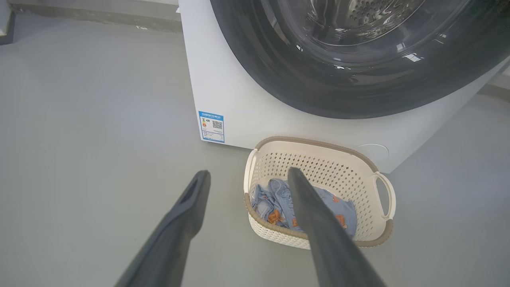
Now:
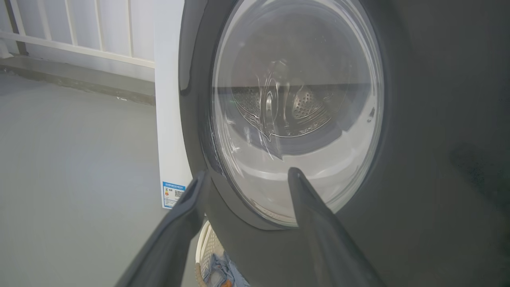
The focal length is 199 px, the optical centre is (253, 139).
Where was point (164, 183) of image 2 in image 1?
[200, 113]
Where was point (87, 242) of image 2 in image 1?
[133, 173]
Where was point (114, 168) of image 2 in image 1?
[147, 102]
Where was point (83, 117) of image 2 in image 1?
[107, 51]
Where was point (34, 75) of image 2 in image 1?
[50, 11]
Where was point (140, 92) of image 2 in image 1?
[159, 17]
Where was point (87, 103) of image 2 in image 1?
[109, 36]
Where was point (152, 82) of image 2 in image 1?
[170, 3]
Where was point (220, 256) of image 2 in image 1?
[264, 187]
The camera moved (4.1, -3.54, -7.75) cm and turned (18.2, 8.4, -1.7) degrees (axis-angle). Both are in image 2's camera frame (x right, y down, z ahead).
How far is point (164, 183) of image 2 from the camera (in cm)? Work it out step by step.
Same point in image 1: (200, 113)
Lens distortion: small
Corrected for the turn = (200, 113) rotated by (-18.2, -8.4, 1.7) degrees = (166, 175)
Disparity in y = 175 - 183 = -8 px, too small to triangulate
Estimated depth ~ 55.6 cm
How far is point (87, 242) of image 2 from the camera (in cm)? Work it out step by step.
Same point in image 1: (133, 173)
Lens distortion: too large to triangulate
Estimated depth ~ 48.8 cm
